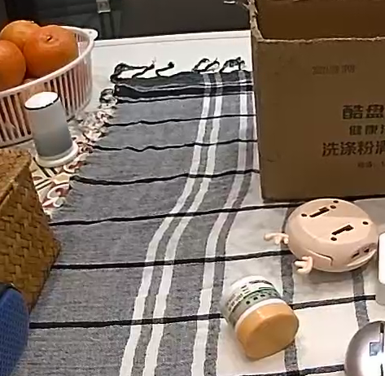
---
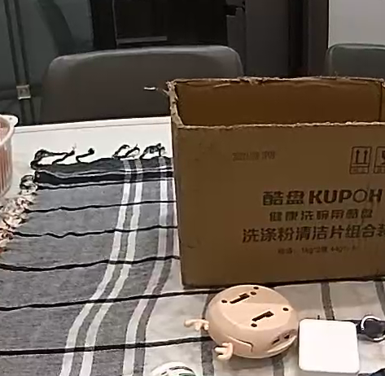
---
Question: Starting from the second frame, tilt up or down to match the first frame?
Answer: down

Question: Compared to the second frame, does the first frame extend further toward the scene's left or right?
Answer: left

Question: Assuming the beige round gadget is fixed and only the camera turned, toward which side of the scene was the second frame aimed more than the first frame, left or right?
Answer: right

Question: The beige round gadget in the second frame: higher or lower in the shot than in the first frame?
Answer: lower

